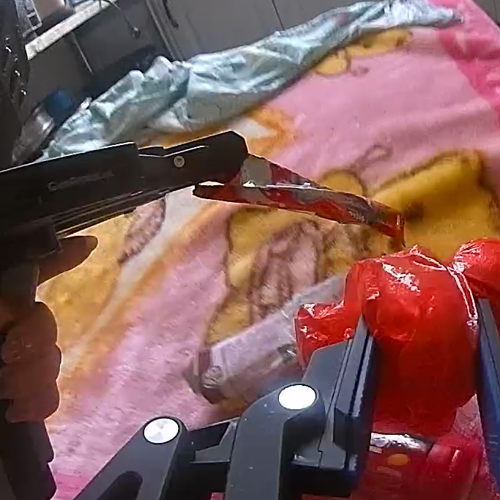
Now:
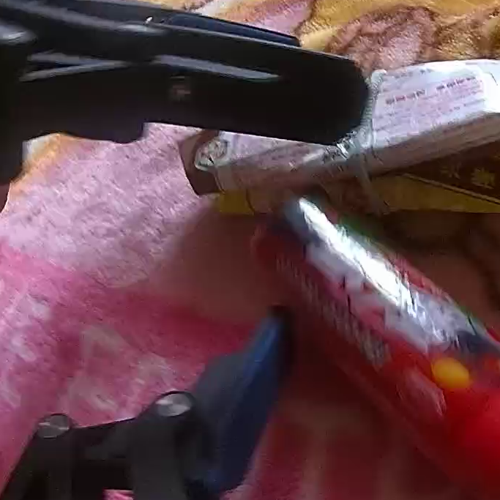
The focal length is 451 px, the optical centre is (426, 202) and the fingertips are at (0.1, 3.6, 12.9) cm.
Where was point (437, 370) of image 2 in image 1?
[390, 460]
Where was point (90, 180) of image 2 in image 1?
[114, 411]
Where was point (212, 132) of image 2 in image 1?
[205, 361]
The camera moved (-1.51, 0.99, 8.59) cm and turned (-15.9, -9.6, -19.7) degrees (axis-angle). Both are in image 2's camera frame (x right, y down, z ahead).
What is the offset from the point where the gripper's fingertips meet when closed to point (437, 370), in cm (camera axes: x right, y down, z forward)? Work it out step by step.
In image 1: (390, 460)
Lens distortion: too large to triangulate
Estimated depth ≈ 8.7 cm
Right of the camera ≈ 0.2 cm
Down from the camera ≈ 3.4 cm
Offset = (right, down, depth) - fingertips = (0.2, 3.4, 8.7) - (0.1, 3.6, 12.9) = (0.1, -0.2, -4.2) cm
Would closing now pinch that exact spot? maybe
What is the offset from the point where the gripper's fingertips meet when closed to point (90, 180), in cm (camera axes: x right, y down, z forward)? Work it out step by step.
In image 1: (114, 411)
Lens distortion: too large to triangulate
Estimated depth ≈ 17.7 cm
Right of the camera ≈ -16.7 cm
Down from the camera ≈ -1.1 cm
Offset = (right, down, depth) - fingertips = (-16.7, -1.1, 17.7) - (0.1, 3.6, 12.9) = (-16.8, -4.7, 4.8) cm
Would closing now pinch that exact spot? no
